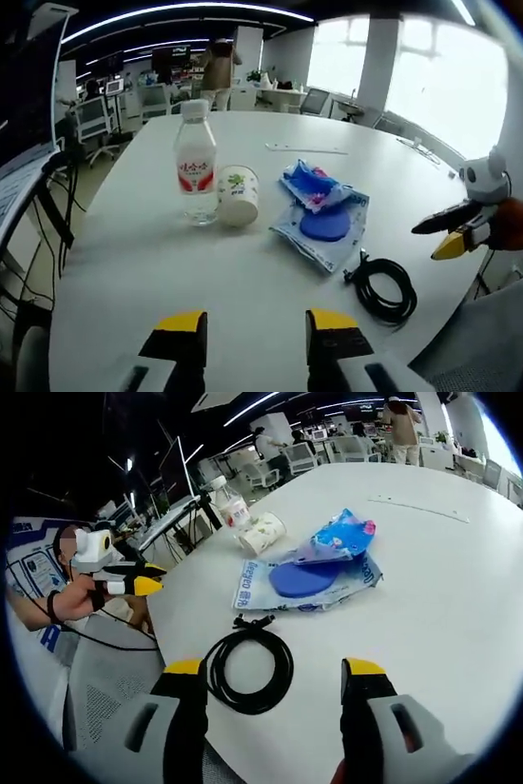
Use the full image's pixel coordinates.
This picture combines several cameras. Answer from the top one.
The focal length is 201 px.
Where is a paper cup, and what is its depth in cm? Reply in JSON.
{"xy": [238, 195], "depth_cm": 26.7}
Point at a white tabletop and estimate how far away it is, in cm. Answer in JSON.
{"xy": [261, 283], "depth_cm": 23.0}
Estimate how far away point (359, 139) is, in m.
0.835
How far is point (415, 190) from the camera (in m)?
0.492
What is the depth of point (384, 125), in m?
1.789
